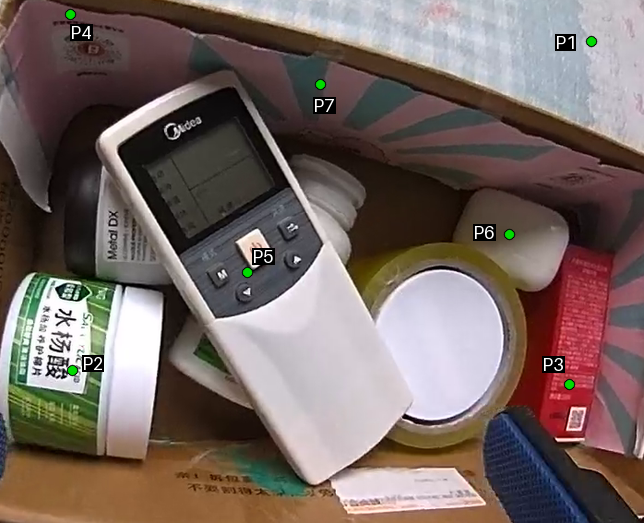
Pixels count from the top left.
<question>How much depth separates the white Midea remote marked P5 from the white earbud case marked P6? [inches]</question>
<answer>3.0</answer>
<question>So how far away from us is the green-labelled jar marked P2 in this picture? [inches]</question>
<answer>7.0</answer>
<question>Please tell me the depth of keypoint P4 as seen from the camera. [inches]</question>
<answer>6.3</answer>
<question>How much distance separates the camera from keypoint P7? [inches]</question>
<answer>7.7</answer>
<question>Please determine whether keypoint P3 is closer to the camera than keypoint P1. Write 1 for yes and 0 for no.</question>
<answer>1</answer>
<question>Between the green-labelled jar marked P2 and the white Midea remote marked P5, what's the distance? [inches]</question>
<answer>2.8</answer>
